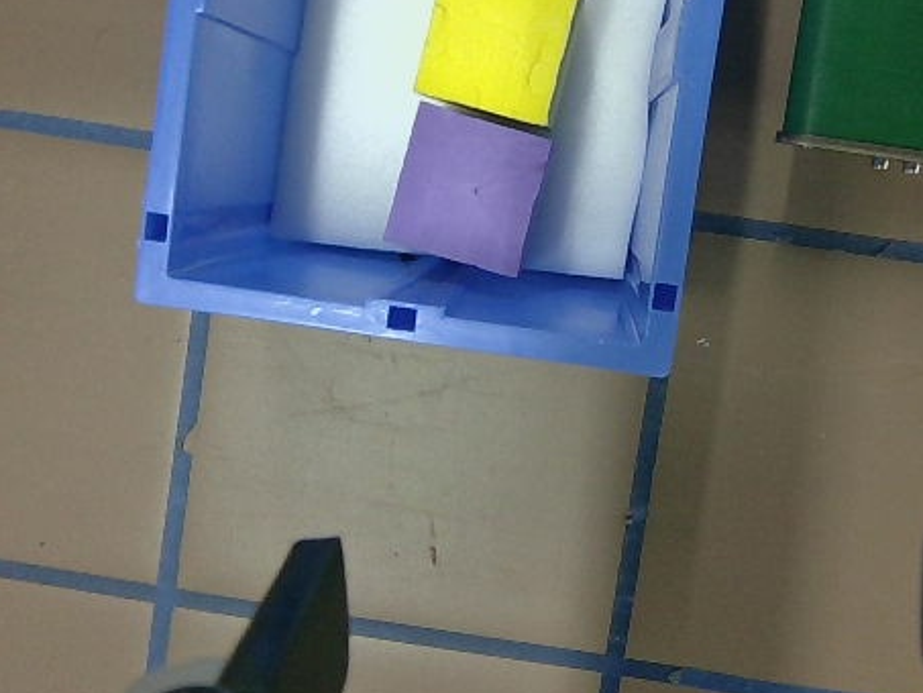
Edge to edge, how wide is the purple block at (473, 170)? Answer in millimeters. Around 57 mm
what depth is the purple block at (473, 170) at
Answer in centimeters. Around 39.4 cm
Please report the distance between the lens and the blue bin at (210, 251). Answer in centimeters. Around 38.6 cm
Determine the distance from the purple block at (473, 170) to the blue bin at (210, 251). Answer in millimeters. Around 112 mm
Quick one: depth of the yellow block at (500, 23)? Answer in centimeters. Around 39.3 cm
